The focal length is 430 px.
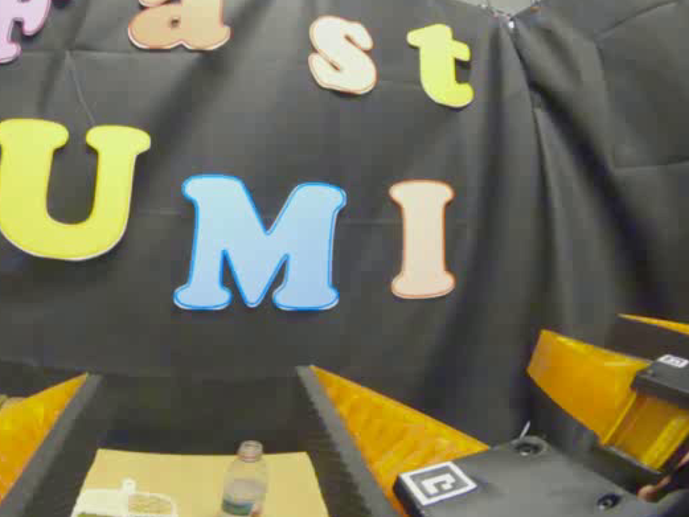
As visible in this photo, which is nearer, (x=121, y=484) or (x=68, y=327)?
(x=121, y=484)

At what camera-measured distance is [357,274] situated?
97.6 cm

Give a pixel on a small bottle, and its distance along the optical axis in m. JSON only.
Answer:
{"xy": [245, 488], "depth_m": 0.522}

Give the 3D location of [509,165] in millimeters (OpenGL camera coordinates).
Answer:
(427, 231, -977)

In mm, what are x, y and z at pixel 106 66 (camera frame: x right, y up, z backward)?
(-512, 490, -736)

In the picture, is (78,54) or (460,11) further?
(460,11)

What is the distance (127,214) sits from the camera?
0.781 metres

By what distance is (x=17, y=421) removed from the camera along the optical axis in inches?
3.59

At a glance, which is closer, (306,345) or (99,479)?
(99,479)

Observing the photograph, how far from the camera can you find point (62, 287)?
0.740 meters

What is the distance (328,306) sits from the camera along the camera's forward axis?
3.129 ft

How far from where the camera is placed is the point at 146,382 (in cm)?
82.9

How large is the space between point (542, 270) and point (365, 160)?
53.1 centimetres

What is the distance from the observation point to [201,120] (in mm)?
833

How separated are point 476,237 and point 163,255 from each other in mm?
757

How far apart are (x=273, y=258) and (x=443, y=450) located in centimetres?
81.7

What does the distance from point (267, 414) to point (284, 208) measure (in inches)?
21.59

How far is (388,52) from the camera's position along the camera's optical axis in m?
1.000
